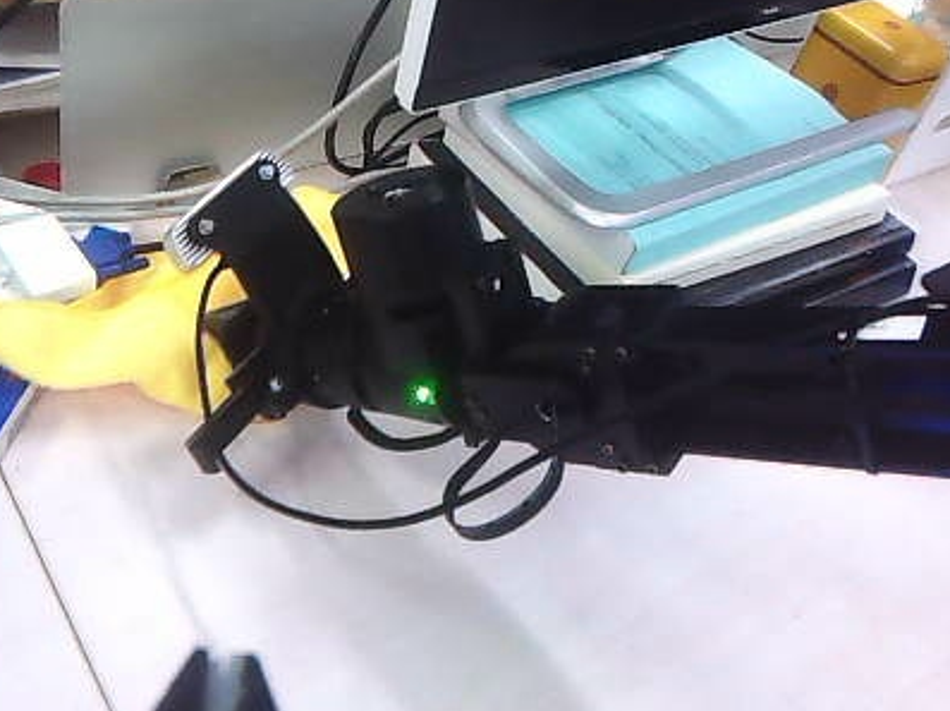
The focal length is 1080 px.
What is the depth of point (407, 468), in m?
0.589
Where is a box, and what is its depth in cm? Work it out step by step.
Pixel: (869, 58)
Endpoints: (813, 29), (925, 98)
Span in the image = √((925 − 813)² + (98 − 29)²) = 132 px
True span ≈ 9.4 cm
Distance from the camera = focal length × true span / span in the image = 1080 × 9.4 / 132 = 76.9 cm
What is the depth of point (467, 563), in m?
0.547
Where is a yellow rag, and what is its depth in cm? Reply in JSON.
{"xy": [125, 333], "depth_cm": 58.4}
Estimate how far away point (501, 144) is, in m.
0.670
